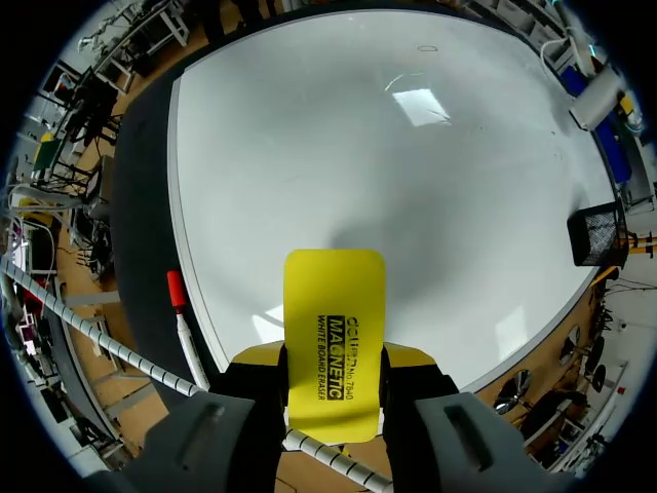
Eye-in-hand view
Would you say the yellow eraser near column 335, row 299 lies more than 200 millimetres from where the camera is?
No
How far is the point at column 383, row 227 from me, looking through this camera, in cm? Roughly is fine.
The estimated depth of the point at column 383, row 227 from the camera is 18 centimetres.
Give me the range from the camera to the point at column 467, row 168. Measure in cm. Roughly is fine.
The z-distance from the camera to the point at column 467, row 168 is 18 centimetres.
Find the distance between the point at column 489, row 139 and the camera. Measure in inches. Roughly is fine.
The point at column 489, row 139 lies at roughly 7 inches from the camera.
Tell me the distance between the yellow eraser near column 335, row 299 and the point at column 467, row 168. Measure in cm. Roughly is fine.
The distance separating the yellow eraser near column 335, row 299 and the point at column 467, row 168 is roughly 19 centimetres.
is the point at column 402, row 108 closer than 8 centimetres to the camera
No
